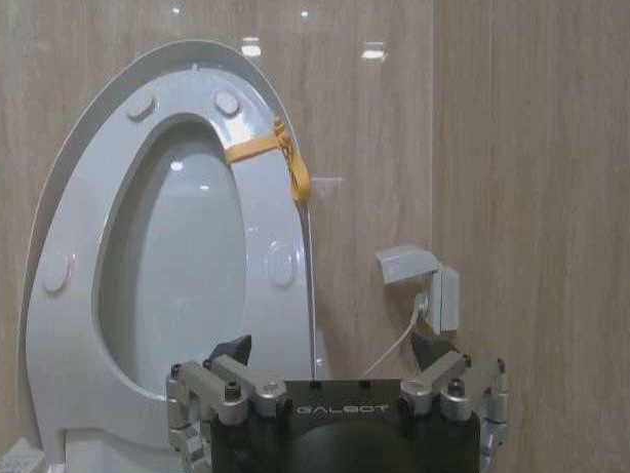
Checking: how far is the spot at 264,326 from my camera right now?
A. 27.1 inches B. 9.5 inches C. 16.0 inches D. 5.6 inches
C.
Give me the range from the camera to the spot at 522,76.
A. 4.1 inches B. 17.6 inches C. 8.5 inches D. 1.9 inches
B.
Please tell me the depth of the spot at 470,224 as seen from the camera.
A. 23.3 inches B. 49.7 inches C. 106.3 inches
A.
Tell me whether the spot at 13,312 is closer to the camera than the spot at 265,182.
A. No B. Yes
A.
How far is it from the spot at 264,326 over to the spot at 522,76?
A. 16.9 inches B. 31.7 inches
A.
What is the distance between the camera and the spot at 72,339?
A. 9.1 inches B. 16.1 inches C. 28.6 inches
B.
the depth at the spot at 81,214?
A. 50.6 inches B. 35.9 inches C. 25.4 inches D. 18.0 inches
D.
